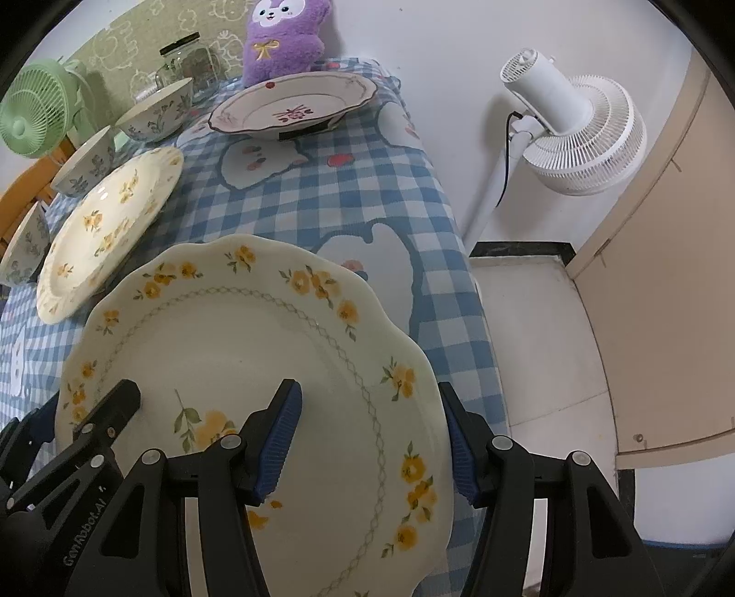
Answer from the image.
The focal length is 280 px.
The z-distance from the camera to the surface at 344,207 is 18.2 cm.
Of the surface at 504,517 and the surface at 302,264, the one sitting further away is the surface at 302,264.
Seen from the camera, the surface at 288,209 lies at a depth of 18.3 cm.
